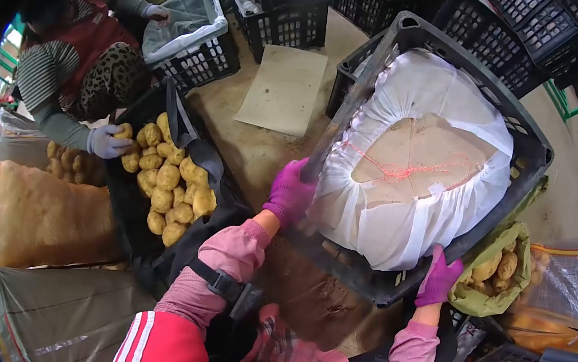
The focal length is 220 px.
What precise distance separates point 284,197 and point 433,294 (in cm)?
31.4

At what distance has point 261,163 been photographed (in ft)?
2.599

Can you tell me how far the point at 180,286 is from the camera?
277 mm

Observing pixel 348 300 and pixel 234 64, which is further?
pixel 234 64

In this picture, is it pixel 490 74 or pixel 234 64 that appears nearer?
pixel 490 74

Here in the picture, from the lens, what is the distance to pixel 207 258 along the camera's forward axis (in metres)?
0.314

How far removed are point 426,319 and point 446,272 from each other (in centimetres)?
9.2

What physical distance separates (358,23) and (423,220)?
3.534 ft

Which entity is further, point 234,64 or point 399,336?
point 234,64

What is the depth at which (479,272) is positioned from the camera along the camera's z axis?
35.3cm

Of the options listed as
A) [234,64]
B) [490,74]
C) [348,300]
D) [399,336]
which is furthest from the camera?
[234,64]

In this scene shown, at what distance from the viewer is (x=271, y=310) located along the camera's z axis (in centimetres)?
55.8

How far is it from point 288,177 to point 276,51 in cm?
69.8

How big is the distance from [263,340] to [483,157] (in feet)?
1.931

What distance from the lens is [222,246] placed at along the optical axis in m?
0.316

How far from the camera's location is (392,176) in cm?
35.4

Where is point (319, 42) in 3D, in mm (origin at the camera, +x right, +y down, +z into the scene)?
(127, -627, 866)

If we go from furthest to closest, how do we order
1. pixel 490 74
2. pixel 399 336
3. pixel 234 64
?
pixel 234 64, pixel 399 336, pixel 490 74

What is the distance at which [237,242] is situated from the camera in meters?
0.317

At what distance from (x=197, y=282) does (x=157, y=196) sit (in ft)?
1.345

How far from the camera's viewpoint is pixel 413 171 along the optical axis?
0.333m

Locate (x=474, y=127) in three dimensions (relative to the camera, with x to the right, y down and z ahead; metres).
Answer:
(0.265, -0.086, 0.235)

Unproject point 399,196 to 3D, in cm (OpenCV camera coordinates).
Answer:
(19.3, 2.4, 35.8)
